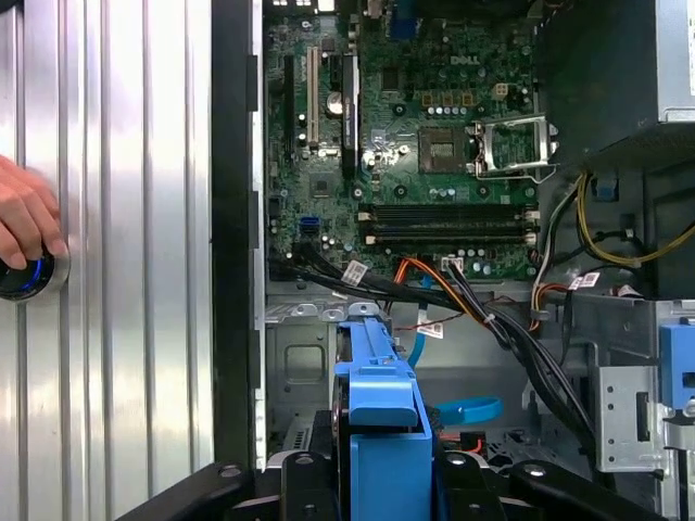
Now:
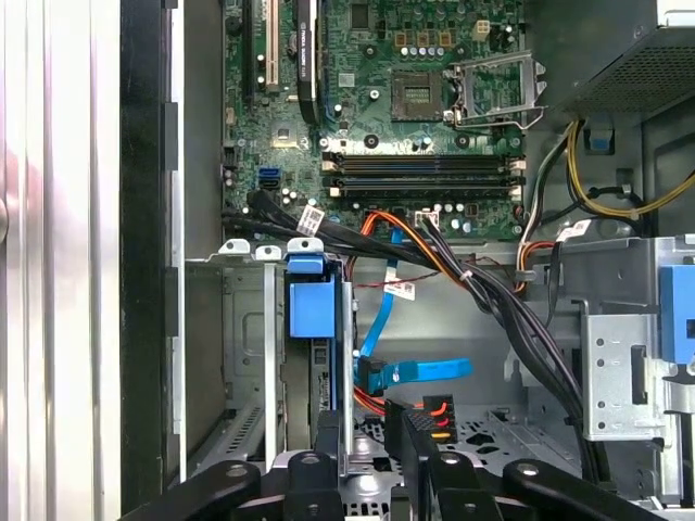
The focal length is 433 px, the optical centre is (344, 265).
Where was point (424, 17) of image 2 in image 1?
[447, 79]
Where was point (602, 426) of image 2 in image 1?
[611, 459]
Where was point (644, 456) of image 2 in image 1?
[647, 484]
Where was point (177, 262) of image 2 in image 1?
[259, 326]
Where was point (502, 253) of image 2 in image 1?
[517, 291]
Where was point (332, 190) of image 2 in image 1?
[368, 238]
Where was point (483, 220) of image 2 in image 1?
[501, 262]
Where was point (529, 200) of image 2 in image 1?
[542, 244]
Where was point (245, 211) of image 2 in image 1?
[289, 256]
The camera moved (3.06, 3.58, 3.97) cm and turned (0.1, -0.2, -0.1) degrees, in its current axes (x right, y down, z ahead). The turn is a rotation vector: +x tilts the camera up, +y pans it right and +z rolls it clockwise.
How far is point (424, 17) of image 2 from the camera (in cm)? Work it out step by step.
Same point in image 1: (447, 79)
Lens distortion: small
With the camera's turn undone = (447, 79) rotated by (-0.1, 0.2, 0.1) degrees = (449, 80)
Shift in y = 80 - 17 = 63 px
Pixels from centre = 80 - 265 = -185 px
Depth = (focal length * move down - pixels from centre * move ahead) / shift = (433 * 3.58 - (-185) * 3.97) / 63 = (1550.14 - (-734.45)) / 63 = 2284.59 / 63 = 36.3 cm
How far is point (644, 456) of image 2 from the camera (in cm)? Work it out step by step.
Same point in image 1: (647, 484)
Lens distortion: small
With the camera's turn undone = (647, 484) rotated by (-0.1, 0.2, 0.1) degrees = (649, 486)
Shift in y = 486 - 456 = 30 px
Pixels from centre = 486 - 265 = 221 px
Depth = (focal length * move down - pixels from centre * move ahead) / shift = (433 * 3.58 - 221 * 3.97) / 30 = (1550.14 - 877.37) / 30 = 672.77 / 30 = 22.4 cm
